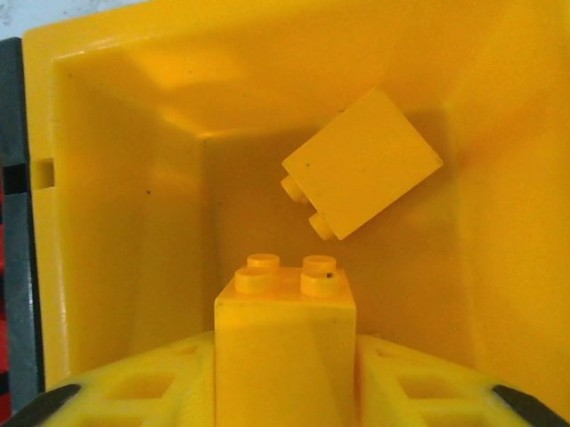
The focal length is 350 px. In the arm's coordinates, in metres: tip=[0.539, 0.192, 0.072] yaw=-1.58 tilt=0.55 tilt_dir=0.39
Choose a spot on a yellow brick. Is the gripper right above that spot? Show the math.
Yellow brick: pixel (285, 342)
Spot straight below the gripper: (287, 351)
Error right in the picture ≈ 0.003 m
Error up in the picture ≈ 0.007 m
Picture right, in the arm's axes = (cos(yaw), sin(yaw)) = (cos(-1.58), sin(-1.58)) = (-0.009, -1.000)
Picture up, in the arm's axes = (-sin(yaw), cos(yaw)) = (1.000, -0.009)
Move = error right · picture right + error up · picture up = 0.003 · (-0.009, -1.000) + 0.007 · (1.000, -0.009) = (0.007, -0.003) m
Goal = tip + move = (0.539, 0.192) + (0.007, -0.003) = (0.546, 0.189) m
Length of the move = √(0.007² + (-0.003)²) = 0.008 m
Lined up (within 0.02 m)? 0.008 < 0.02, so yes
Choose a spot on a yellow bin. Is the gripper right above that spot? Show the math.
Yellow bin: pixel (115, 178)
Spot straight below the gripper: (287, 351)
Error right in the picture ≈ -0.047 m
Error up in the picture ≈ 0.048 m
Picture right, in the arm's axes = (cos(yaw), sin(yaw)) = (cos(-1.58), sin(-1.58)) = (-0.009, -1.000)
Picture up, in the arm's axes = (-sin(yaw), cos(yaw)) = (1.000, -0.009)
Move = error right · picture right + error up · picture up = -0.047 · (-0.009, -1.000) + 0.048 · (1.000, -0.009) = (0.048, 0.047) m
Goal = tip + move = (0.539, 0.192) + (0.048, 0.047) = (0.587, 0.239) m
Length of the move = √(0.048² + 0.047²) = 0.067 m
Lined up (within 0.02 m)? 0.067 ≥ 0.02, so no
